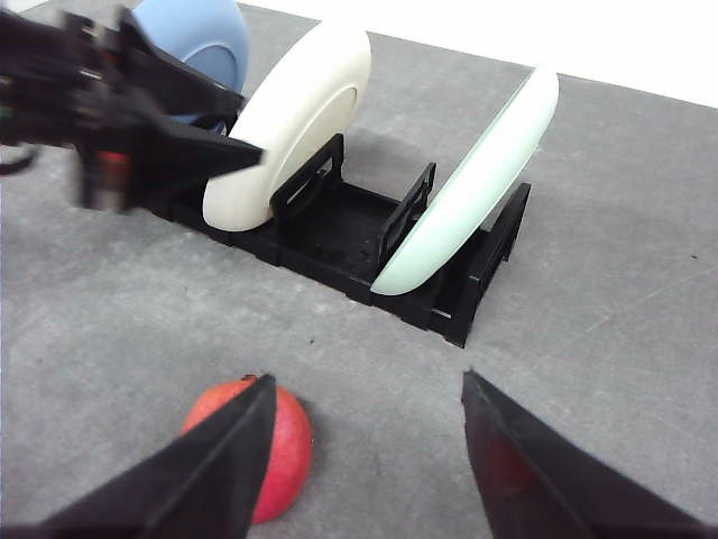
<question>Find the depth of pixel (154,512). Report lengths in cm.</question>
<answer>about 6.9 centimetres</answer>
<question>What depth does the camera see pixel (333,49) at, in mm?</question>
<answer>about 336 millimetres</answer>
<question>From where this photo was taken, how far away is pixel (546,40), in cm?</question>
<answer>about 66.4 centimetres</answer>
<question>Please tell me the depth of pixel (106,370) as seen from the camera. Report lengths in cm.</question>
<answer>about 37.6 centimetres</answer>
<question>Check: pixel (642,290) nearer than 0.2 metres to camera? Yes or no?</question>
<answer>no</answer>
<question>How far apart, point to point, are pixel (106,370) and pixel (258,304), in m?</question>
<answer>about 0.119 metres</answer>
